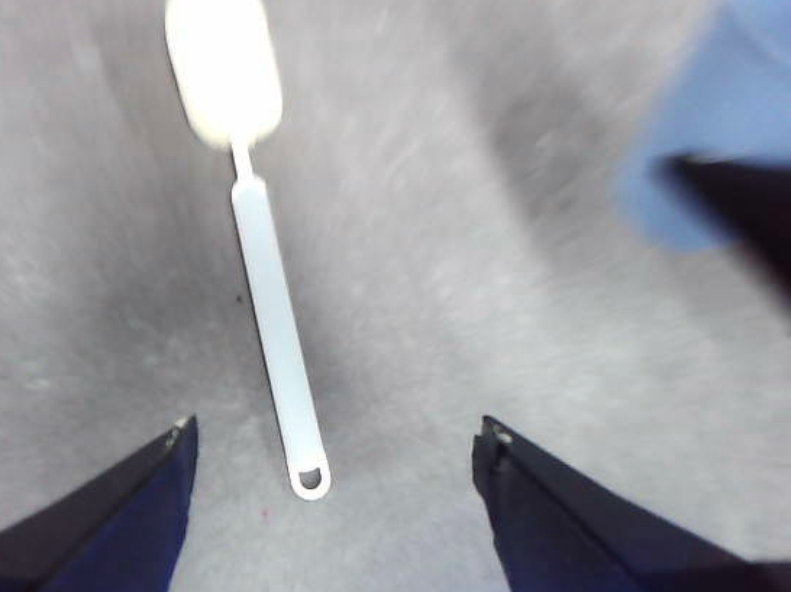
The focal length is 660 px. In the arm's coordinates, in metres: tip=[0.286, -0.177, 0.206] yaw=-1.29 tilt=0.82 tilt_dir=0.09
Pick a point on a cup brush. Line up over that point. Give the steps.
Cup brush: pixel (273, 323)
Where the gripper would land: (259, 544)
Offset right in the image ≈ 0.000 m
Offset up in the image ≈ 0.102 m
Image right, in the arm's axes = (cos(yaw), sin(yaw)) = (cos(-1.29), sin(-1.29)) = (0.277, -0.961)
Image up, in the arm's axes = (-sin(yaw), cos(yaw)) = (0.961, 0.277)
Move = offset right * image right + offset up * image up = 0.000 * (0.277, -0.961) + 0.102 * (0.961, 0.277) = (0.098, 0.028) m
Target = tip + move = (0.286, -0.177) + (0.098, 0.028) = (0.384, -0.149) m
Length of the move = sqrt(0.098^2 + 0.028^2) = 0.102 m
Already lined up (within 0.02 m)? 0.102 >= 0.02, so no
